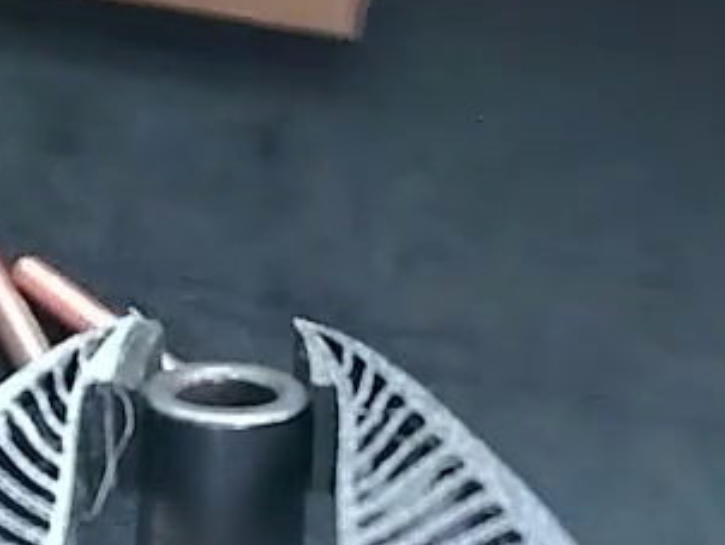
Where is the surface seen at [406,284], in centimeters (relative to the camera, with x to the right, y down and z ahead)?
(1.2, 0.3, 29.1)

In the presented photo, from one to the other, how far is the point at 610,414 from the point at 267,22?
0.547 ft

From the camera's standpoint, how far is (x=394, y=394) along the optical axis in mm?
122

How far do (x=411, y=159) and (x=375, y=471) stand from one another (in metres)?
0.213

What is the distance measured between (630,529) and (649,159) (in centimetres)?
11.6

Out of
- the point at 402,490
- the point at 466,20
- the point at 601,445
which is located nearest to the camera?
the point at 402,490

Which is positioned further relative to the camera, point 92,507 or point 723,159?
point 723,159

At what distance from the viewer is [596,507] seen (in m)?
0.256

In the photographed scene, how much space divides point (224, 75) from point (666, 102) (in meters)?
0.135

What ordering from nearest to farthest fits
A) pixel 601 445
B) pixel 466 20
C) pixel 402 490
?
1. pixel 402 490
2. pixel 601 445
3. pixel 466 20

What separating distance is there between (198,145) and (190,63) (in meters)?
0.037

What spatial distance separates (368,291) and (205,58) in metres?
0.103

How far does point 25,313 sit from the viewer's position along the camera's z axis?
0.266 meters

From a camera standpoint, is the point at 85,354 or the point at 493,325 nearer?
the point at 85,354

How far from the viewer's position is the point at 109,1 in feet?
1.167

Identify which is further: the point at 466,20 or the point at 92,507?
the point at 466,20

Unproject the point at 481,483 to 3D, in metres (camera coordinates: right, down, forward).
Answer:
(0.011, 0.020, 0.109)

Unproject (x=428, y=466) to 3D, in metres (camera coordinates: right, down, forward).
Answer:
(0.006, 0.019, 0.112)

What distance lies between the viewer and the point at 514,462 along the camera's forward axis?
26.2 cm

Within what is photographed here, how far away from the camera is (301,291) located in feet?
0.941

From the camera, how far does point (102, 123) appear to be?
12.61 inches

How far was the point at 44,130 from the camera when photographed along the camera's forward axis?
0.317 m

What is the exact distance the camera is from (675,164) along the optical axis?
323 mm
